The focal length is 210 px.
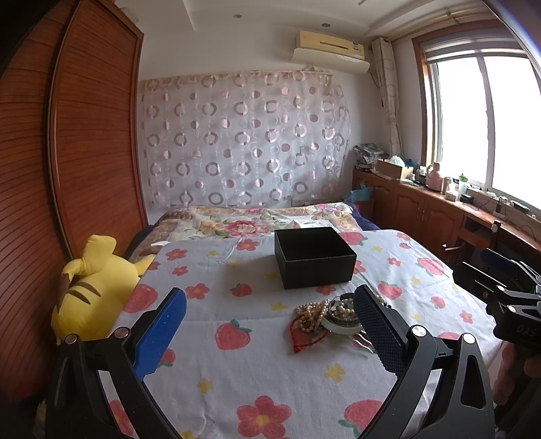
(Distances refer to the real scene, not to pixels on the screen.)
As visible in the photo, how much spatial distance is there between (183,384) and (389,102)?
254.6cm

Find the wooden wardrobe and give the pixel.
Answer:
[85, 135]

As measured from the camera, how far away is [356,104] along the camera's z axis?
6.433 ft

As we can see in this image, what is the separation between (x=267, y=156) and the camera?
2086 mm

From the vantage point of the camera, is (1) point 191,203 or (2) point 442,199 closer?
(2) point 442,199

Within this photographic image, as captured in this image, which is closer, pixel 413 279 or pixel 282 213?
pixel 413 279

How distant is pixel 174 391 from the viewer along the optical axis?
162 mm

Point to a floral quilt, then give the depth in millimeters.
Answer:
(243, 223), 1323 millimeters

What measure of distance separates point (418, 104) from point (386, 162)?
79.0 cm

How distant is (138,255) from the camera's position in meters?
0.84

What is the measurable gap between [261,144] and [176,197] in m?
1.07

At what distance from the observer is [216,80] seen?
5.507 feet

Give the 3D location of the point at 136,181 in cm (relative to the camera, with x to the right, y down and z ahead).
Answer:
(-84.5, -30.8, 109.1)

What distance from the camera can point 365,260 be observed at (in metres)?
0.42

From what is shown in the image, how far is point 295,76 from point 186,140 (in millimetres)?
1340

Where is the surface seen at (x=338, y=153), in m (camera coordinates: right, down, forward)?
(0.773, -0.859, 2.139)

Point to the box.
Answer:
[314, 258]

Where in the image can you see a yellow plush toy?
(91, 290)

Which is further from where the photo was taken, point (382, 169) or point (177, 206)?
point (177, 206)

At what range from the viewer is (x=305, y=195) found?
90.22 inches

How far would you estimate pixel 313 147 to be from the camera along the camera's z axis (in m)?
2.09
